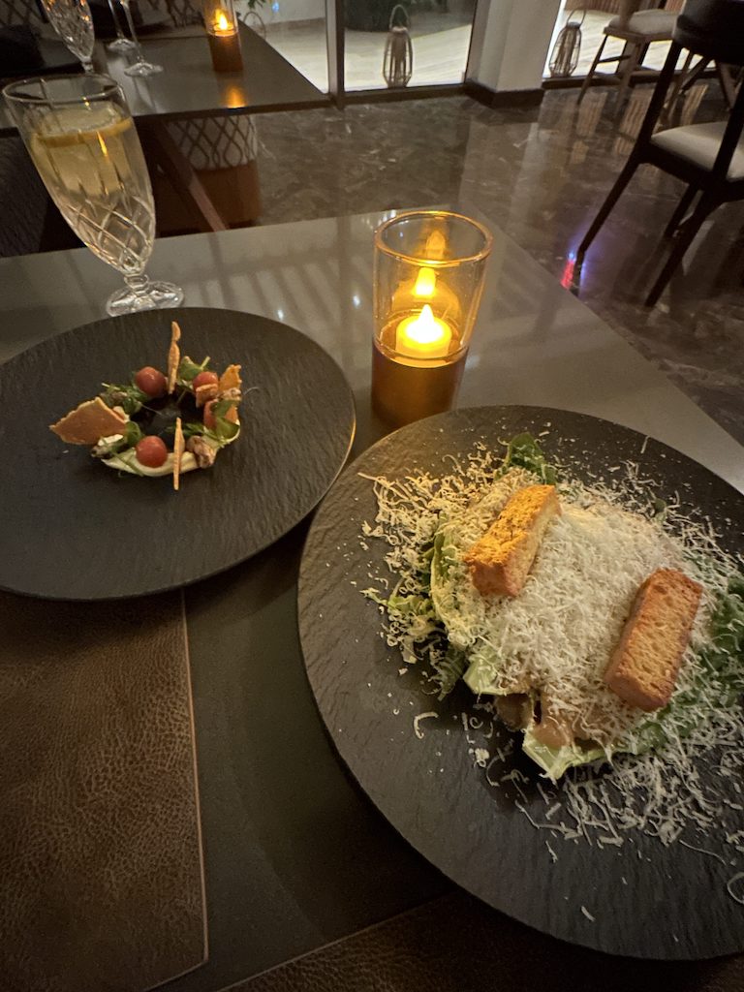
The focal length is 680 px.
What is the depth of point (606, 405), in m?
0.896
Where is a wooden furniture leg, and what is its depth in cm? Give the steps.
Pixel: (179, 175)
Edges: (140, 121), (218, 231)
Apparent span = √((218 - 140)² + (231 - 121)²) = 135 px
Physical span ≈ 32.8 cm
Depth = focal length × physical span / apparent span = 680 × 32.8 / 135 = 165.2 cm
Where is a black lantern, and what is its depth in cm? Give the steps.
Pixel: (567, 47)
Edges: (559, 77), (584, 11)
Apparent span = √((584 - 559)² + (77 - 11)²) = 71 px
Physical span ≈ 36.9 cm
Depth = focal length × physical span / apparent span = 680 × 36.9 / 71 = 353.4 cm
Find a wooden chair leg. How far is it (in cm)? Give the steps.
Pixel: (607, 207)
Edges: (575, 265), (635, 157)
Apparent span = √((635 - 575)² + (265 - 157)²) = 124 px
Physical span ≈ 37.4 cm
Depth = focal length × physical span / apparent span = 680 × 37.4 / 124 = 205.1 cm
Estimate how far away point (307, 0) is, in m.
3.893
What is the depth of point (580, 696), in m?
0.635
